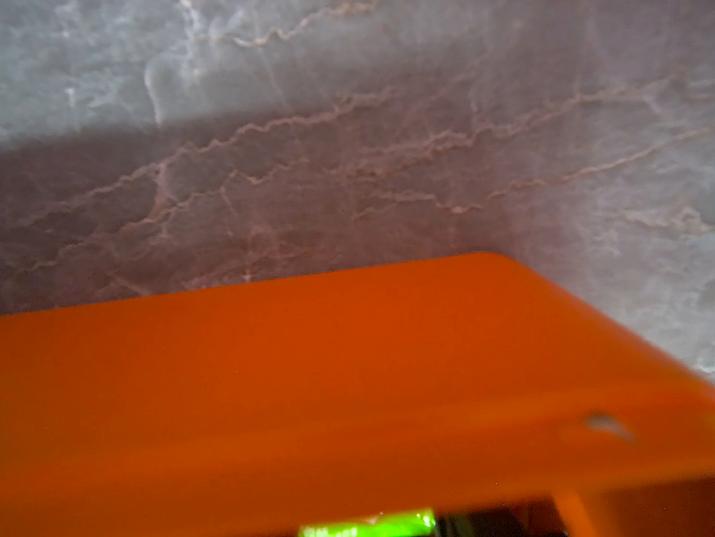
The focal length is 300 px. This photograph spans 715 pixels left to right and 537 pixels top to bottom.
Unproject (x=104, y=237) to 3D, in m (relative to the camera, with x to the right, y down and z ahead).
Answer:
(-0.066, -0.008, 0.079)

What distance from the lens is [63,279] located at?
0.08 metres

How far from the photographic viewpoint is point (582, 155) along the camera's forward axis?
78 millimetres

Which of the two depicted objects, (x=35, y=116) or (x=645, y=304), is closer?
(x=35, y=116)

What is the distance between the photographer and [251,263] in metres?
0.08

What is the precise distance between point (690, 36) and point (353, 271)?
0.322ft

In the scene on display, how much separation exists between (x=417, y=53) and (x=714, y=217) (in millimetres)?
97

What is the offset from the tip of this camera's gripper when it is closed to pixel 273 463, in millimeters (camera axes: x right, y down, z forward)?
(-12, -29, -62)

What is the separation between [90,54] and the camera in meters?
0.07

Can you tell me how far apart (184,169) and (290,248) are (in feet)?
0.10

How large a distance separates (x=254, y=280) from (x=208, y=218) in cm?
1.9

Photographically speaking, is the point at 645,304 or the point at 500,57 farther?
the point at 645,304

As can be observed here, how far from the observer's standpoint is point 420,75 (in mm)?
71

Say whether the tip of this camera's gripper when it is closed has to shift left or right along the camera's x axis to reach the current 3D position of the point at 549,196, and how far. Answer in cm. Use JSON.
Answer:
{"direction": "right", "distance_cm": 5.0}

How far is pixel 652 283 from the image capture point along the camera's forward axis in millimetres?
90

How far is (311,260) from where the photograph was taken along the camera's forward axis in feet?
0.27

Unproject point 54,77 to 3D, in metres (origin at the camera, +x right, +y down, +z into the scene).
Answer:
(-0.068, -0.040, 0.068)

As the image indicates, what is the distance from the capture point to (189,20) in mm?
66

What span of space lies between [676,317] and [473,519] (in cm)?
9.1

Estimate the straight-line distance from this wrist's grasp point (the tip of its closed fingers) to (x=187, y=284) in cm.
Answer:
6.8

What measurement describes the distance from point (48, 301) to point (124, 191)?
3.8cm

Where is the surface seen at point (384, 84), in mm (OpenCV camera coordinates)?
(6, -41, 71)

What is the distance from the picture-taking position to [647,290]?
0.298 ft
